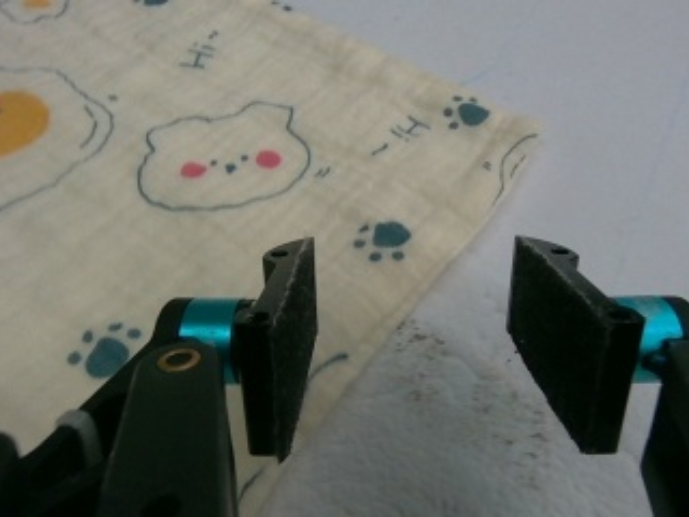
**Question:** Pick the nearer of the point at (289, 425) and the point at (298, 220). Use a full sentence.
**Answer:** When the point at (289, 425) and the point at (298, 220) are compared by distance to the camera, the closer is the point at (289, 425).

**Question:** Which is closer to where the photo was taken from, the point at (18, 418) or the point at (173, 136)? Use a full sentence.
**Answer:** For the point at (18, 418) versus the point at (173, 136), closer to the camera is the point at (18, 418).

**Question:** How far away from the viewer does the point at (225, 304) sit in metres? Use a full sentence.
**Answer:** Relative to the camera, the point at (225, 304) sits at a depth of 0.081 m.

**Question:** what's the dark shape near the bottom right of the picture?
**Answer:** it's one of the gripper's black jaws, with a shiny teal part behind it.

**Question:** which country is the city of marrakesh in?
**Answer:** marrakesh is in morocco.

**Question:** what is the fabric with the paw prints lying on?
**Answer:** it's lying on a whitish surface with some dark smudges.

**Question:** Estimate the distance from the camera to the cloth near (125, 194). In metres, please. Use a full sentence.
**Answer:** Judging by eye, the cloth near (125, 194) is 0.148 m from the camera.

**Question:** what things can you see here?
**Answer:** there's a patterned cream cloth, a pale surface and the two black jaws of a gripper.

